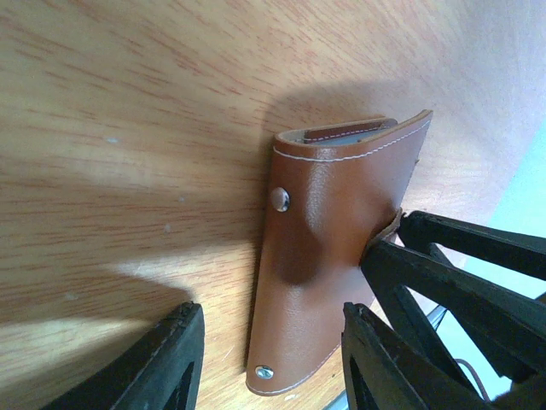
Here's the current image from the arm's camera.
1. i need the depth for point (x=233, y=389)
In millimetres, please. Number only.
137
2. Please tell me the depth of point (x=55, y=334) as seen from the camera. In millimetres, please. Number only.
68
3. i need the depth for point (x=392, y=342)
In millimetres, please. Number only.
69
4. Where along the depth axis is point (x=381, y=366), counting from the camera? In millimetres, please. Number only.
65
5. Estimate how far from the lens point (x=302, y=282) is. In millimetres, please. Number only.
102
